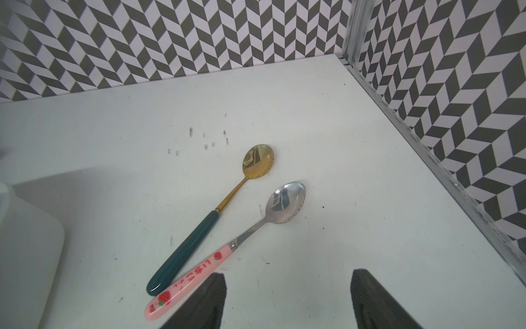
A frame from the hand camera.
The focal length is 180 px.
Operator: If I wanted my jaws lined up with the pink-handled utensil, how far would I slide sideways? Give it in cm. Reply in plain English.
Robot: The lateral shift required before the jaws line up with the pink-handled utensil is 1.0 centimetres to the right.
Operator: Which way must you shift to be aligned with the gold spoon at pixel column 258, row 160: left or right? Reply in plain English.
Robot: The gold spoon at pixel column 258, row 160 is positioned to the gripper's left.
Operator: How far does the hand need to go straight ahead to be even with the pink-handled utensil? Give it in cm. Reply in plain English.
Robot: The gripper's remaining advance to be level with the pink-handled utensil is 11.4 centimetres.
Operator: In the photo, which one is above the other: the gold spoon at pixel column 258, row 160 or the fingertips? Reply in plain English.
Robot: The gold spoon at pixel column 258, row 160 appears above the fingertips in the photo.
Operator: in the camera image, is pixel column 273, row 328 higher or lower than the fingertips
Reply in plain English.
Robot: Pixel column 273, row 328 is lower in the camera image.
